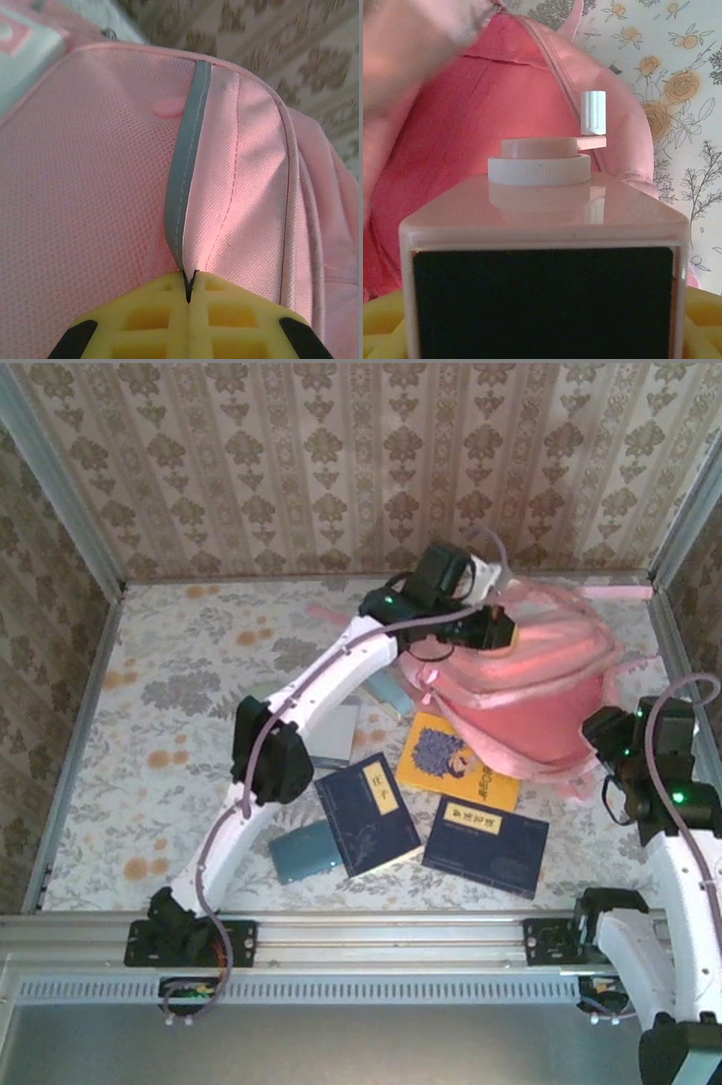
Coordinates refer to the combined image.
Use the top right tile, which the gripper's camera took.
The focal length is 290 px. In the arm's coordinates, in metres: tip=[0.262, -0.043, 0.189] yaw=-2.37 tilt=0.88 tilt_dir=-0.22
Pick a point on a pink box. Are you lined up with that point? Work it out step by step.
Pink box: at (542, 224)
Where the gripper would land if lowered straight down: (663, 268)
Error right in the image ≈ 0.027 m (measured in the arm's xy plane; from this camera angle, the point appears left of the landing spot)
Error up in the image ≈ 0.016 m
Image right, in the arm's axes = (cos(yaw), sin(yaw)) = (cos(-2.37), sin(-2.37)) = (-0.717, -0.697)
Image up, in the arm's axes = (-sin(yaw), cos(yaw)) = (0.697, -0.717)
Move = error right × image right + error up × image up = 0.027 × (-0.717, -0.697) + 0.016 × (0.697, -0.717) = (-0.008, -0.030) m
Goal = tip + move = (0.262, -0.043) + (-0.008, -0.030) = (0.254, -0.073) m
Length of the move = √((-0.008)² + (-0.030)²) = 0.031 m
Lined up (within 0.02 m)? 0.031 ≥ 0.02, so no
